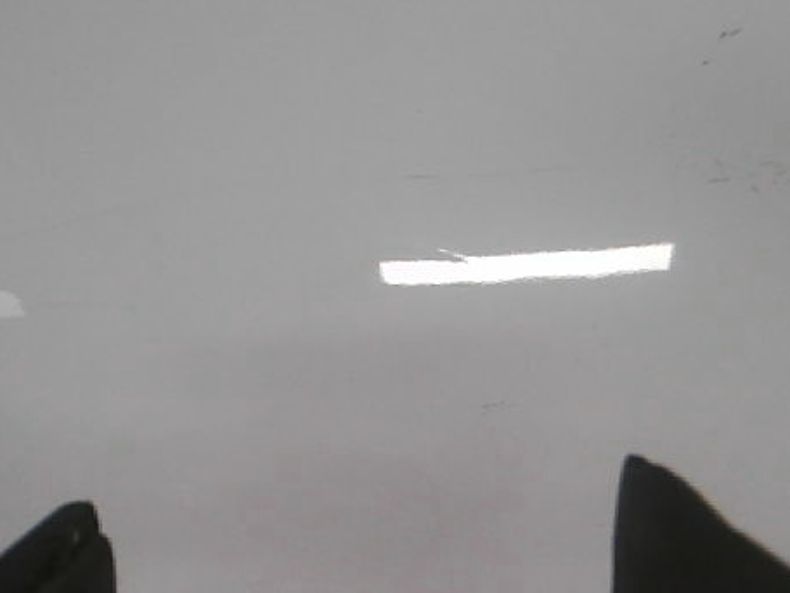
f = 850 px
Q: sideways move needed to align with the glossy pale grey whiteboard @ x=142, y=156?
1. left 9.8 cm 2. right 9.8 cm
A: 1.
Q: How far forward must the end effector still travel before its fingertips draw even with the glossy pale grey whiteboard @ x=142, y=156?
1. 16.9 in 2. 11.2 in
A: 2.
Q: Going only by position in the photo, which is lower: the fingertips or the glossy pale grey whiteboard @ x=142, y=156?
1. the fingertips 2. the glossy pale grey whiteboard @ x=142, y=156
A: 1.
